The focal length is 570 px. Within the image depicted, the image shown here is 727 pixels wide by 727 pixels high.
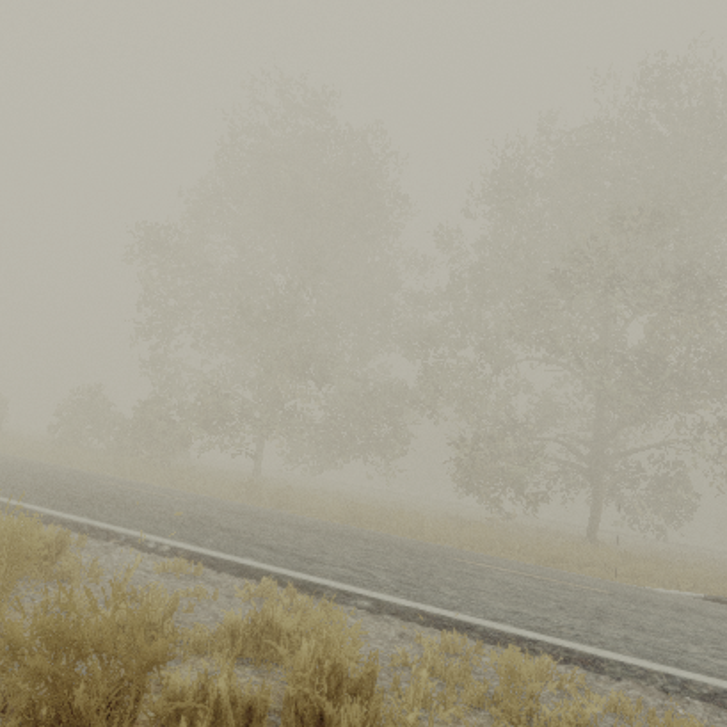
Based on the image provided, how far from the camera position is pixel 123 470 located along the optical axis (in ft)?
61.0

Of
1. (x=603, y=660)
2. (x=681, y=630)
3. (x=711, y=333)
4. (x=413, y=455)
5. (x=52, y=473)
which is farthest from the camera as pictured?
(x=413, y=455)

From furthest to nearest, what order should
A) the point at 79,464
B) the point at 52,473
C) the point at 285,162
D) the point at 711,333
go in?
the point at 285,162 → the point at 711,333 → the point at 79,464 → the point at 52,473

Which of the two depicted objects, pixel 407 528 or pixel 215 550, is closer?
pixel 215 550

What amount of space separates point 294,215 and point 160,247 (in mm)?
5744

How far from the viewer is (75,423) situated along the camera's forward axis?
25.1 meters

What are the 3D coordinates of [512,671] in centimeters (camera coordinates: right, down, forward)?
(93, 192, 368)

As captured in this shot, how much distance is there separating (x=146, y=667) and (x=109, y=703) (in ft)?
1.55

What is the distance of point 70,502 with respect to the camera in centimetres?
830

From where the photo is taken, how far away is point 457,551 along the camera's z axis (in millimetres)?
10642

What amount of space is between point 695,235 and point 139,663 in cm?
2422

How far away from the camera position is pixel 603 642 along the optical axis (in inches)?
212

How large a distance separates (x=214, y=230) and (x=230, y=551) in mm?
23306

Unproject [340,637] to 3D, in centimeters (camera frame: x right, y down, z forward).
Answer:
(-13, 149, 318)

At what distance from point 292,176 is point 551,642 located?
22148 millimetres

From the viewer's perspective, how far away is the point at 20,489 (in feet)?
28.6

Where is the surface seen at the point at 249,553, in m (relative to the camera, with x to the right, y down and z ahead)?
(-1.34, 2.22, 6.77)

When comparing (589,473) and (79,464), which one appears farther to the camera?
(589,473)

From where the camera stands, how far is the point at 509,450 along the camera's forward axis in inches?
897

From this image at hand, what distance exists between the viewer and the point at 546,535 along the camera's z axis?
2177 cm

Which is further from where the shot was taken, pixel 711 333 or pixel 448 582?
pixel 711 333

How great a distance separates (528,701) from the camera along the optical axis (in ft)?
11.4

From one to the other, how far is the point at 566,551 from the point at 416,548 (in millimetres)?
7411
